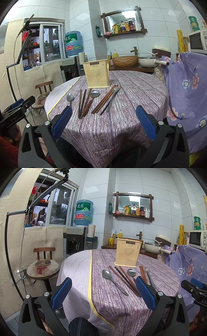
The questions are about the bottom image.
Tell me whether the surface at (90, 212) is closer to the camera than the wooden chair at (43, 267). no
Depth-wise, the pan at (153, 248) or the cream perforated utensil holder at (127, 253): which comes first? cream perforated utensil holder
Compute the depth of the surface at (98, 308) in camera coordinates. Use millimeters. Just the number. 185
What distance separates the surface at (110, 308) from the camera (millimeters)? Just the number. 176
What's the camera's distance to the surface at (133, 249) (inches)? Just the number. 16.4
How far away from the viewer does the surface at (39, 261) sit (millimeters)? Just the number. 590
